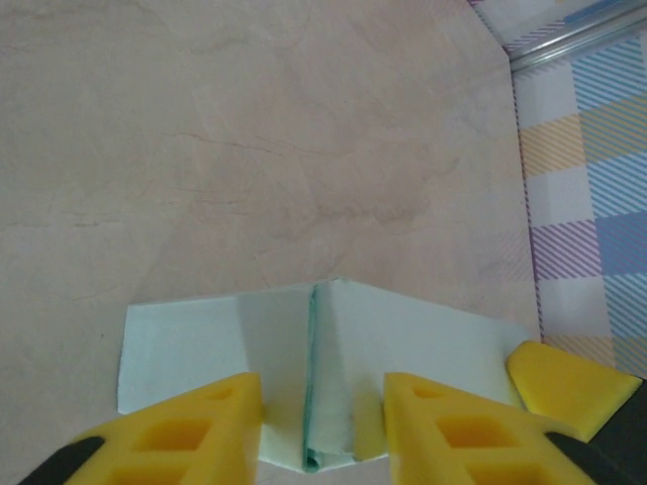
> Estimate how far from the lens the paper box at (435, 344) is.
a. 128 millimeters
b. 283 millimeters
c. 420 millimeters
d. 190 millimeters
a
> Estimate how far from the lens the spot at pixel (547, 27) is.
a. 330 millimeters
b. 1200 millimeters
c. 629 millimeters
c
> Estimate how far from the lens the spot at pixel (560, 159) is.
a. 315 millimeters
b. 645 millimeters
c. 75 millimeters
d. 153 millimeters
b
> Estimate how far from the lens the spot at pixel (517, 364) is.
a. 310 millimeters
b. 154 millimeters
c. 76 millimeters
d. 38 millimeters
b
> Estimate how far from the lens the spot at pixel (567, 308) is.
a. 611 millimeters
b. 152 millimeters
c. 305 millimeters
a
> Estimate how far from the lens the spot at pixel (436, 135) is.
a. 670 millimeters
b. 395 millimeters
b
